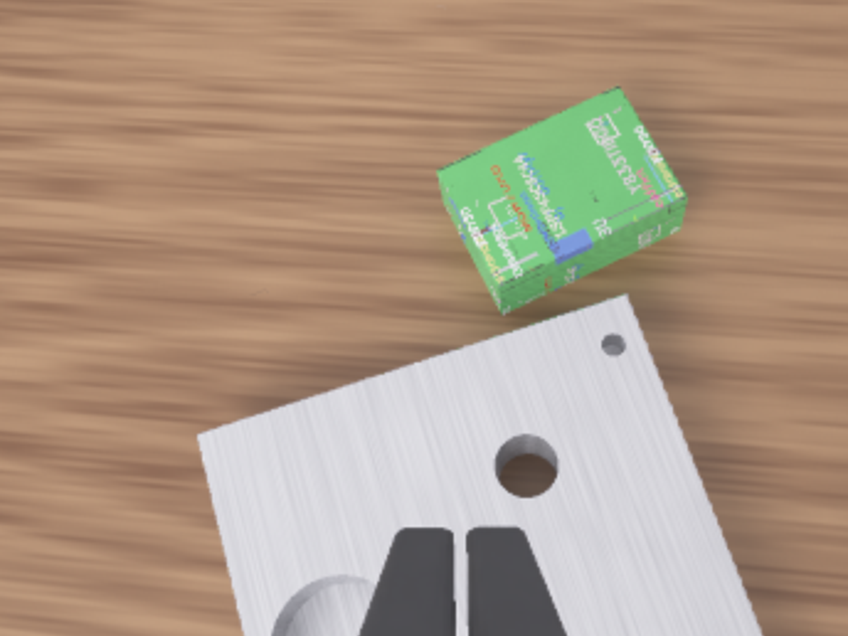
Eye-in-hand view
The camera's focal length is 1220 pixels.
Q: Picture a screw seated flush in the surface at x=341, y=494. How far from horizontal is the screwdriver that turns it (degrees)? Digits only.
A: 90
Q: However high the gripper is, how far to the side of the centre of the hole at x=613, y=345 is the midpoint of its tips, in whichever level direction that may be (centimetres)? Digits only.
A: 10.1
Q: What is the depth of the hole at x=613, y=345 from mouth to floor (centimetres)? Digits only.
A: 1.1
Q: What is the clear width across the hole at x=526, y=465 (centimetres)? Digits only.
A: 1.8
